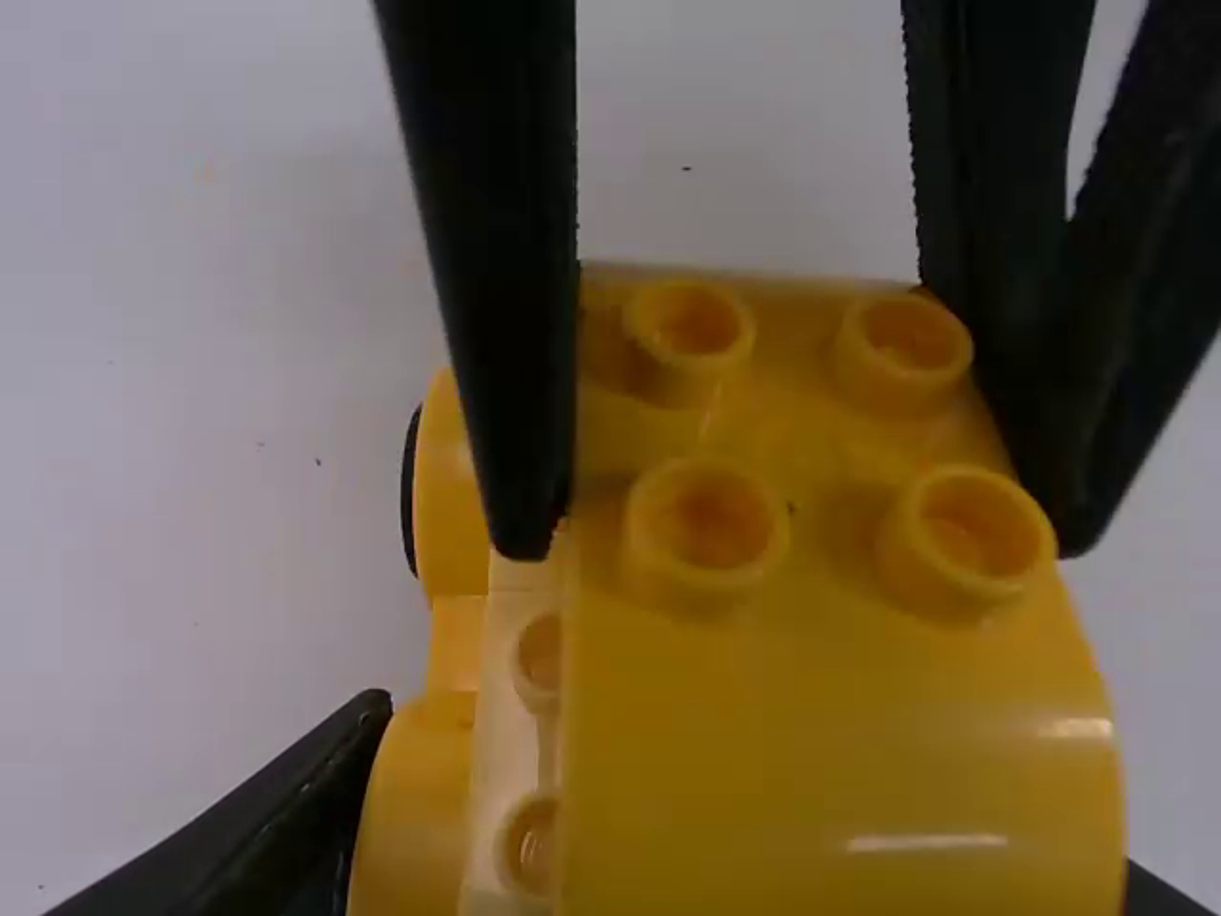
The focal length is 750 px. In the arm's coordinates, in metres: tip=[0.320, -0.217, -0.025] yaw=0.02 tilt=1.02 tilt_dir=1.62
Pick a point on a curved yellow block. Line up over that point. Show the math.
Curved yellow block: at (819, 705)
Where the gripper would land: (630, 735)
Error right in the image ≈ 0.014 m
Error up in the image ≈ -0.009 m (measured in the arm's xy plane; from this camera angle, the point appears above the landing spot)
Image right, in the arm's axes = (cos(yaw), sin(yaw)) = (cos(0.02), sin(0.02)) = (1.000, 0.020)
Image up, in the arm's axes = (-sin(yaw), cos(yaw)) = (-0.020, 1.000)
Move = error right · image right + error up · image up = 0.014 · (1.000, 0.020) + (-0.009) · (-0.020, 1.000) = (0.014, -0.009) m
Goal = tip + move = (0.320, -0.217) + (0.014, -0.009) = (0.334, -0.226) m
Distance to move = √(0.014² + (-0.009)²) = 0.017 m
Lined up before moving (within 0.02 m)? 0.017 < 0.02, so yes
